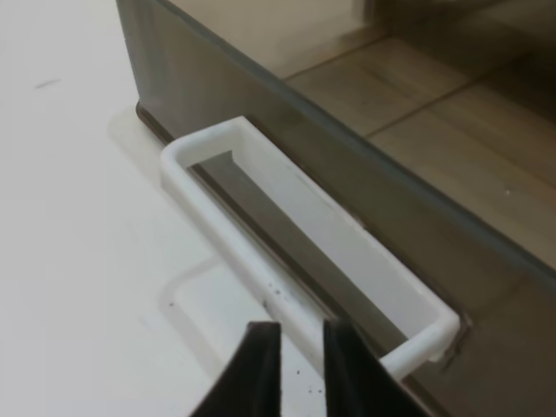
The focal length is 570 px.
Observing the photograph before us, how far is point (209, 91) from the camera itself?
0.24 m

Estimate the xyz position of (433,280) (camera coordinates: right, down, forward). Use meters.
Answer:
(0.047, 0.022, 0.172)

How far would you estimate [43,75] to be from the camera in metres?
0.35

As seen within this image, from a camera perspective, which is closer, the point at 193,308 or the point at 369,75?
the point at 193,308

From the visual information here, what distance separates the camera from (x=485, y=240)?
0.481 feet

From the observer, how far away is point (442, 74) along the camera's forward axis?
0.35 m

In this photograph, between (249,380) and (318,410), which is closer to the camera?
(249,380)

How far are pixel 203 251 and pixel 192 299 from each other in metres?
0.03

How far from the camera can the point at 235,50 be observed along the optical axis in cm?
21.2

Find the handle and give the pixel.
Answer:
[294,261]

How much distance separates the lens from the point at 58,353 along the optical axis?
0.743ft

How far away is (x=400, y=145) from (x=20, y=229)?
19.4 centimetres

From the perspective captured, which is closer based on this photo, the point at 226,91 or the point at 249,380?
the point at 249,380

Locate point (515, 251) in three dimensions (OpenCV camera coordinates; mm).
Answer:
(59, 11, 141)

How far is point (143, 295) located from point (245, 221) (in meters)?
0.06

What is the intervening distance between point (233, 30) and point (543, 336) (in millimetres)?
236

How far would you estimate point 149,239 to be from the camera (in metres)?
0.27

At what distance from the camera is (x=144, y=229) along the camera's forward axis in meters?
0.27
